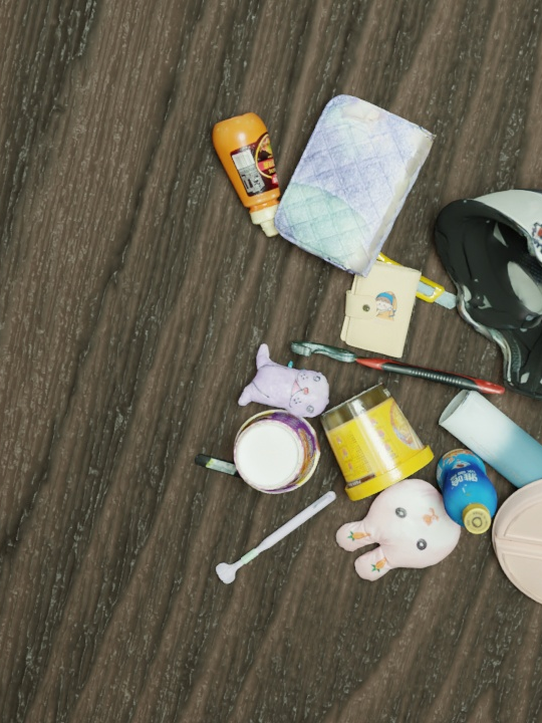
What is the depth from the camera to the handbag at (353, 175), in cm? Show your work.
Edge pixels: (387, 110), (314, 256)
Physical size parallel to the image plane ≈ 19.8 cm
Apparent size = √((387 − 314)² + (256 − 110)²) = 163 px
Focal length ≈ 920 px
Distance = focal length × physical size / apparent size = 920 × 19.8 / 163 = 111.8 cm
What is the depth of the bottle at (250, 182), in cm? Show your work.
Edge pixels: (233, 116), (276, 235)
Physical size parallel to the image plane ≈ 15.5 cm
Apparent size = √((276 − 233)² + (235 − 116)²) = 127 px
Distance = focal length × physical size / apparent size = 920 × 15.5 / 127 = 112.3 cm
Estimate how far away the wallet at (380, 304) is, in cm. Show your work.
Edge pixels: (390, 264), (369, 351)
Physical size parallel to the image plane ≈ 11.4 cm
Apparent size = √((390 − 369)² + (351 − 264)²) = 89 px
Distance = focal length × physical size / apparent size = 920 × 11.4 / 89 = 117.8 cm
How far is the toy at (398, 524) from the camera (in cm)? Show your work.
Edge pixels: (354, 562), (444, 505)
Physical size parallel to the image plane ≈ 13.9 cm
Apparent size = √((444 − 354)² + (562 − 505)²) = 107 px
Distance = focal length × physical size / apparent size = 920 × 13.9 / 107 = 119.5 cm
